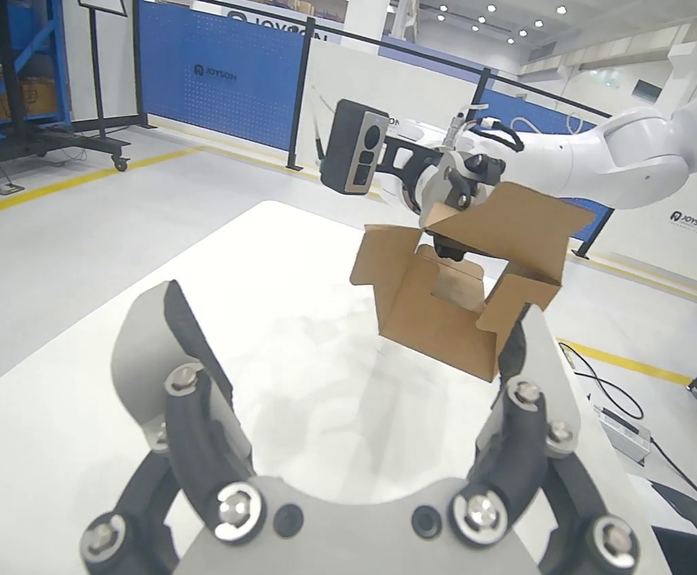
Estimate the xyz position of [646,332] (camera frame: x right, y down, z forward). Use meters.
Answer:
(1.970, 0.294, 1.984)

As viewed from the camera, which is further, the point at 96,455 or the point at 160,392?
the point at 96,455

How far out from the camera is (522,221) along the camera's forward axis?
13.6cm

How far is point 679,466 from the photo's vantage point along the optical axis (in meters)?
1.121

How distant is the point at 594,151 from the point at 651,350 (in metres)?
2.141

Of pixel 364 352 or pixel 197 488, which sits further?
pixel 364 352

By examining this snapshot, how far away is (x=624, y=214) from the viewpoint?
2.759 meters

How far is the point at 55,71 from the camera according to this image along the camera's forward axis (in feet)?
7.022

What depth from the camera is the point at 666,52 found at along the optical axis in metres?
3.736

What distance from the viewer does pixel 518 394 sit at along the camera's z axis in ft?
0.258

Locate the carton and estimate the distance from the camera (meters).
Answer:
(442, 315), 0.199 meters

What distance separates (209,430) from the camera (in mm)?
71

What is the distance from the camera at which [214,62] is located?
2729 millimetres

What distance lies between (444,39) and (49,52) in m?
5.554

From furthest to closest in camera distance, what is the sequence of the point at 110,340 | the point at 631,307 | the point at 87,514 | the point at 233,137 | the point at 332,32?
the point at 233,137, the point at 332,32, the point at 631,307, the point at 110,340, the point at 87,514

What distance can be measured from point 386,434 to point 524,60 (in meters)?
7.051

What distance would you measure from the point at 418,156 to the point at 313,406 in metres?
0.258

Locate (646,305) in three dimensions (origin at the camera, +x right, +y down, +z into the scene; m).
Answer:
(2.318, 0.135, 2.341)
